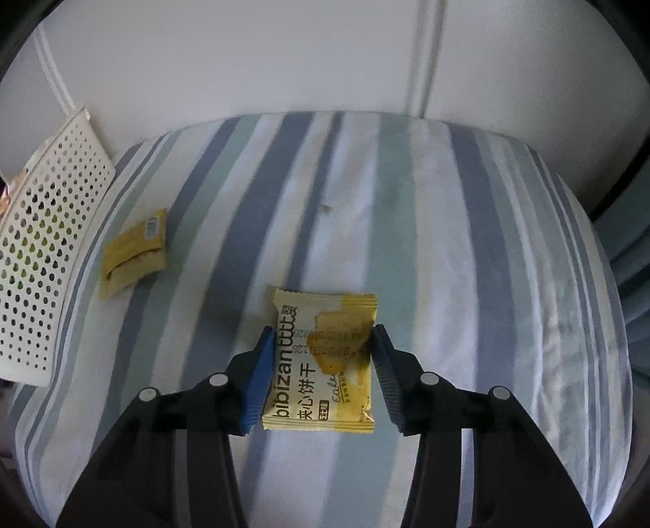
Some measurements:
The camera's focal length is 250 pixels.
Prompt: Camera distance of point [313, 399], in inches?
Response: 4.1 inches

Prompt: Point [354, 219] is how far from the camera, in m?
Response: 0.149 metres

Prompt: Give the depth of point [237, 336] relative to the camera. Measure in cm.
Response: 12.1 centimetres

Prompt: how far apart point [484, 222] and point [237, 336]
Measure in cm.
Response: 17.1 centimetres

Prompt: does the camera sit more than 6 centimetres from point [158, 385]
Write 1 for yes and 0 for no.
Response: 1

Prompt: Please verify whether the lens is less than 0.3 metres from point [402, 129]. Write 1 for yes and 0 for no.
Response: 1

